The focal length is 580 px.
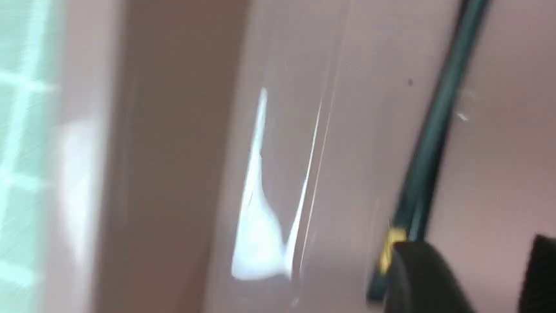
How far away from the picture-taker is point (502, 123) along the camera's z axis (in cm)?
21.9

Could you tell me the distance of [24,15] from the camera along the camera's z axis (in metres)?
0.222

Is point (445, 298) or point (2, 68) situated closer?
point (445, 298)

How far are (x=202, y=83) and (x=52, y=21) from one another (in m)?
0.076

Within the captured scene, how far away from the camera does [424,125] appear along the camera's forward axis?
0.220 metres

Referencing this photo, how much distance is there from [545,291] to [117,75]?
10.1cm

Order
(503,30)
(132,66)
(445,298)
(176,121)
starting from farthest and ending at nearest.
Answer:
(503,30)
(176,121)
(132,66)
(445,298)

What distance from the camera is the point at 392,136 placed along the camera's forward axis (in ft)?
0.729

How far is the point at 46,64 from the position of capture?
8.87 inches

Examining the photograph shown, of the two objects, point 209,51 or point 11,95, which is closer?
point 209,51

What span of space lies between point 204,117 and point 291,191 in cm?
5.0

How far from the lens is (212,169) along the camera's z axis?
218 millimetres

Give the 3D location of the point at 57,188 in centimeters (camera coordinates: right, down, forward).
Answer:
(-5.4, 0.8, 14.2)

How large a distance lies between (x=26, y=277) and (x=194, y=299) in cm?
7.2

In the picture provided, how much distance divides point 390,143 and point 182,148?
0.267 feet

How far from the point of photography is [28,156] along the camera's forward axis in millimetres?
233

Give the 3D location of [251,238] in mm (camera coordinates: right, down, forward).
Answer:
(-11, 32, 231)

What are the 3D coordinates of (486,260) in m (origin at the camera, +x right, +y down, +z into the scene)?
(0.079, 0.040, 0.228)

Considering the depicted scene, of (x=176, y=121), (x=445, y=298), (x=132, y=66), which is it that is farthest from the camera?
(x=176, y=121)

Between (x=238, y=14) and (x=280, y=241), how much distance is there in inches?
3.50

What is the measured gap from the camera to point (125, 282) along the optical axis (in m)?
0.167

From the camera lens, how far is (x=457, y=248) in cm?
22.8

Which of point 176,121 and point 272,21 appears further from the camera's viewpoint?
point 272,21
